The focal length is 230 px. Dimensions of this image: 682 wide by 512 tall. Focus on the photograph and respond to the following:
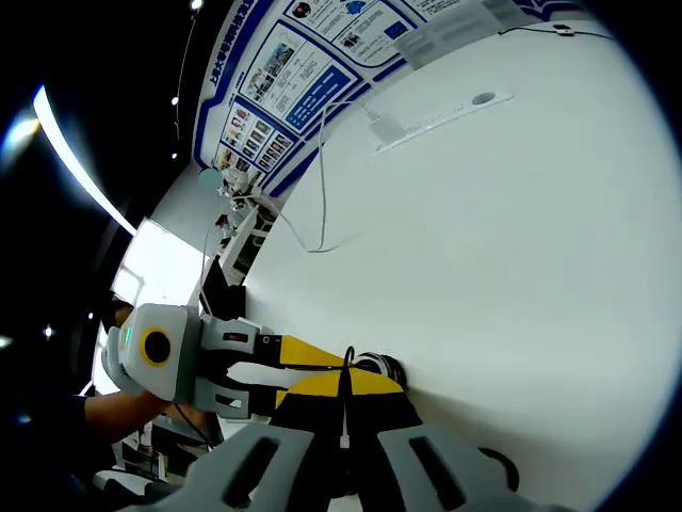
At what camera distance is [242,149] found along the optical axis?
108.60 inches

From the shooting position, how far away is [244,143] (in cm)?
262.3

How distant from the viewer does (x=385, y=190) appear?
281 mm

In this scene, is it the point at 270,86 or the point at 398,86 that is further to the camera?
the point at 270,86

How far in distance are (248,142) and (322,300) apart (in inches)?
125.60

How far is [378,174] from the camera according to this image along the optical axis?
1.051 ft

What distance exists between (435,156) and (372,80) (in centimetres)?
196.4

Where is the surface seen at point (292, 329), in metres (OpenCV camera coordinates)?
(-0.068, 0.084, 0.278)

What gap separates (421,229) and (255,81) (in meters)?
2.63

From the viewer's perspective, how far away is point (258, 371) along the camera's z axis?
29.3 cm

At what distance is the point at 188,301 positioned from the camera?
3306 millimetres

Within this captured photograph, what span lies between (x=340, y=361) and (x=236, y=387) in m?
0.08

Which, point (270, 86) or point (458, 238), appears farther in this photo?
point (270, 86)

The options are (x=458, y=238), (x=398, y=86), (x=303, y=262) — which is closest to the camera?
(x=458, y=238)

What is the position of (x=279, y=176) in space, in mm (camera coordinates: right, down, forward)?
(-988, -1322, 3122)

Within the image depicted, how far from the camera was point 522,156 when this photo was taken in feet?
0.44

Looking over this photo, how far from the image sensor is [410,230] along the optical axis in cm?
20.5
